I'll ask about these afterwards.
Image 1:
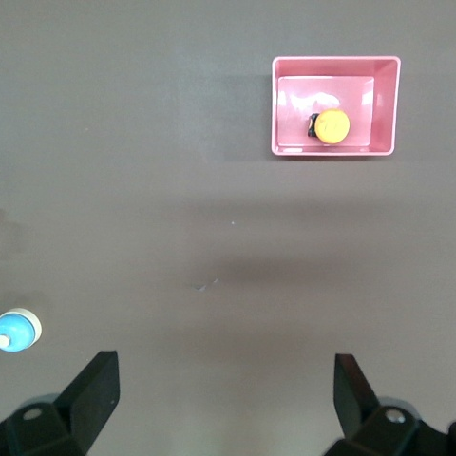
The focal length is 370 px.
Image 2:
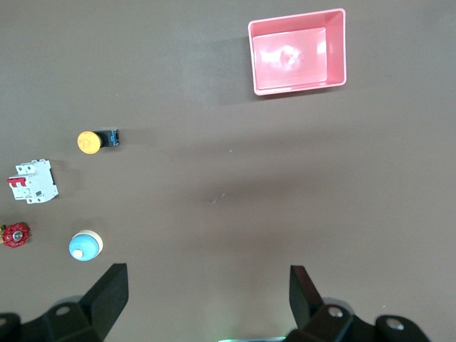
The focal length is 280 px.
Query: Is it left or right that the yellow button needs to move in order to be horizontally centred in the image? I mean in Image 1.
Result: Left.
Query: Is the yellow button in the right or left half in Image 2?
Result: Left.
